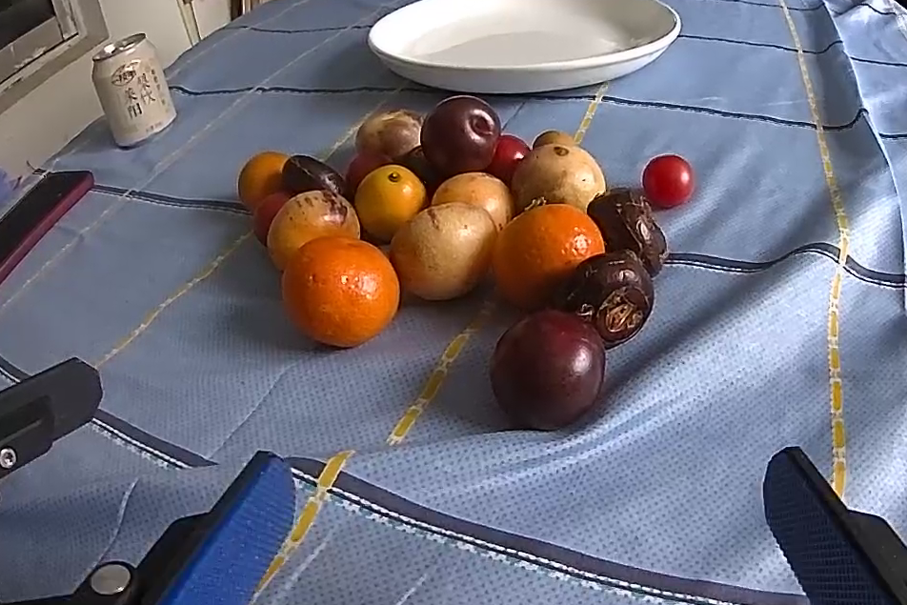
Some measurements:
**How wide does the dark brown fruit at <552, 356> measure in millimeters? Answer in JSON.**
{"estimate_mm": 38}

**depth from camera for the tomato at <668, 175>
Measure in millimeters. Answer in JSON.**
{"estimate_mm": 288}

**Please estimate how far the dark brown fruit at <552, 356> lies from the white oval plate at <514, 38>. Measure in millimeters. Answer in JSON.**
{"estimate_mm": 399}

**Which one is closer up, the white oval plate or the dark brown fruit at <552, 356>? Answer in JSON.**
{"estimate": "dark brown fruit"}

